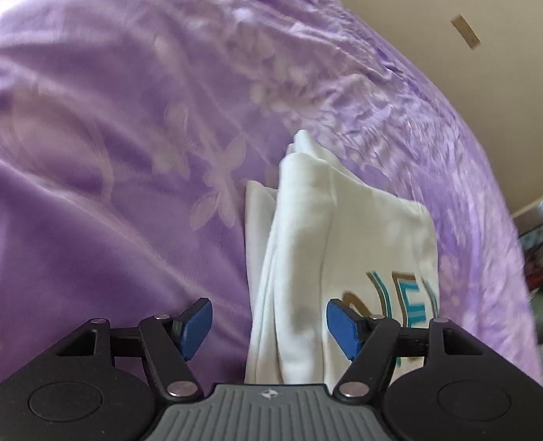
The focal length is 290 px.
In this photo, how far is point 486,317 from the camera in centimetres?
42.6

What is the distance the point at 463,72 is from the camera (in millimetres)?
1416

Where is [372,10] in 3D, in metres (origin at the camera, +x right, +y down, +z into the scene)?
(0.564, -1.190, 1.256)

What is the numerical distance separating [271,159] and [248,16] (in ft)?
0.607

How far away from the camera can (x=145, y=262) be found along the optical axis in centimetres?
13.7

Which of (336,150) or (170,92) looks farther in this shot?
(336,150)

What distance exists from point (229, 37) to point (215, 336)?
0.861 feet

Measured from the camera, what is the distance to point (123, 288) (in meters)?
0.120

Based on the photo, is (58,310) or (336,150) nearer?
(58,310)

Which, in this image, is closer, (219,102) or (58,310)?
(58,310)

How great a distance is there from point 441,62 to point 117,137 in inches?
77.43

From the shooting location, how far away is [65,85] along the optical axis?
11.9 centimetres

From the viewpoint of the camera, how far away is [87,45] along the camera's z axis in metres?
0.132

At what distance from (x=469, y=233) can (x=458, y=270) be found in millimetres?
141

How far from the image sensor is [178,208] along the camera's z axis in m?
0.166

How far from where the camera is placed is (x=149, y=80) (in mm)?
167

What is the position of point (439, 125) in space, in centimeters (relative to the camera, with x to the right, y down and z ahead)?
(51.2, -29.8, 75.6)
